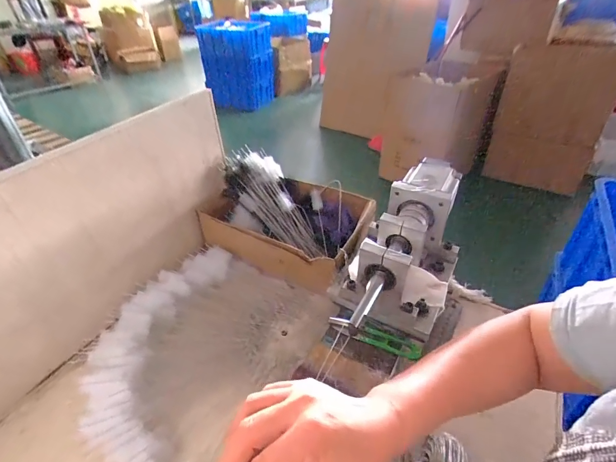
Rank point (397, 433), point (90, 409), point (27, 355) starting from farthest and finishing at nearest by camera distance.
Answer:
point (27, 355) → point (90, 409) → point (397, 433)

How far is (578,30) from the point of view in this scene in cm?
192.1

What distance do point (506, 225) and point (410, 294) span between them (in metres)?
1.587

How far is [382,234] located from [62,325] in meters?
0.464

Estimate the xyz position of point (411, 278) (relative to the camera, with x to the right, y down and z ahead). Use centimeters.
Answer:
(14.2, 6.5, 48.0)

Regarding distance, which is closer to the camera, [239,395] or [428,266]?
[239,395]

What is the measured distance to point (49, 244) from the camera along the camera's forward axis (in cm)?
45.1

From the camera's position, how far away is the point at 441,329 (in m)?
0.538

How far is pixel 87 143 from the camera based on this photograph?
45.6 centimetres

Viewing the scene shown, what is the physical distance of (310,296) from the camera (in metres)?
0.605

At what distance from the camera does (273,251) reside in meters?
0.577

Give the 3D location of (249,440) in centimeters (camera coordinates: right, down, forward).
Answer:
(-4.0, 14.3, 23.9)

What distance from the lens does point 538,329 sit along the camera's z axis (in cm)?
33.3

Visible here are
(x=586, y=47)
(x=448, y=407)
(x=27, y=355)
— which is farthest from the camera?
(x=586, y=47)

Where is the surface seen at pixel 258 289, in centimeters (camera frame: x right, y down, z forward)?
(-8.5, 9.9, 59.5)

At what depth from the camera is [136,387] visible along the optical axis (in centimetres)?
43.0

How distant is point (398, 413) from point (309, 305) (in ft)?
1.068

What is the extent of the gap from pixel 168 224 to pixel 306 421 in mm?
458

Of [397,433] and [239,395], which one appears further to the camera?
[239,395]

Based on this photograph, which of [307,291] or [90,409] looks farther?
[307,291]

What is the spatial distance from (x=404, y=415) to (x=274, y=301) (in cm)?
33.7

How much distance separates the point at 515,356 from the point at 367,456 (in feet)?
0.554

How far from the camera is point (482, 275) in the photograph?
74.47 inches
